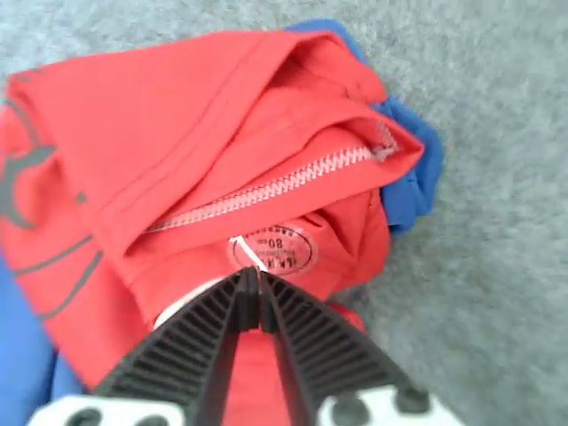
### dist the white zip at pixel (284, 182) to the crumpled red shirt at pixel (177, 134)? Use centimetres. Reply in plain English.
distance from the white zip at pixel (284, 182) to the crumpled red shirt at pixel (177, 134) is roughly 4.5 cm

### How much depth separates the crumpled red shirt at pixel (177, 134) from pixel (527, 354)? Use centimetres. Reply in plain English.
Along the optical axis, pixel (527, 354) is offset behind the crumpled red shirt at pixel (177, 134) by 4.0 cm.

### i need the depth for the white zip at pixel (284, 182)
Use centimetres. Reply in plain English.
From where the picture was taken, the white zip at pixel (284, 182) is about 14.6 cm away.

